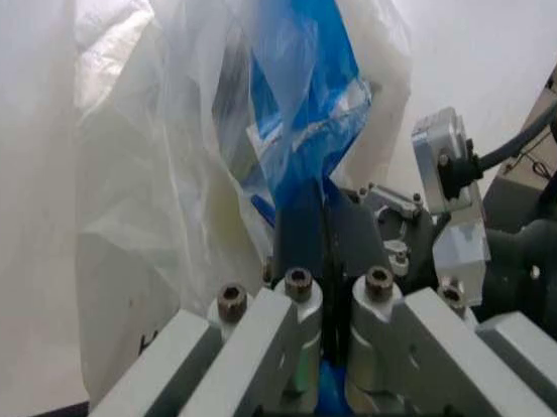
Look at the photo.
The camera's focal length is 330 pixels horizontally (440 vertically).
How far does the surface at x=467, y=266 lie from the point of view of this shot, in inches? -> 7.6
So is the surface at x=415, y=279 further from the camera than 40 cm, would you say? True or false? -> False.
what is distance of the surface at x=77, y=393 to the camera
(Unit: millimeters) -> 460
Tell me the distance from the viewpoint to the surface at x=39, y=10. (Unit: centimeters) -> 24.8
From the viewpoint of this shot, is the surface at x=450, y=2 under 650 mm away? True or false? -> True.
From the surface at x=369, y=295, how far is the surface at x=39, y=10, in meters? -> 0.291
